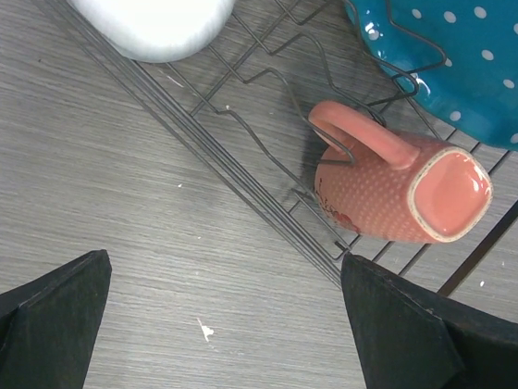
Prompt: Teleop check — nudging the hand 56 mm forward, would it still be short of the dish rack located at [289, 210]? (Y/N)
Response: Y

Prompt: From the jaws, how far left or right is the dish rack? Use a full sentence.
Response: The left/right gap between the gripper fingers and the dish rack measures 54 mm to the right.

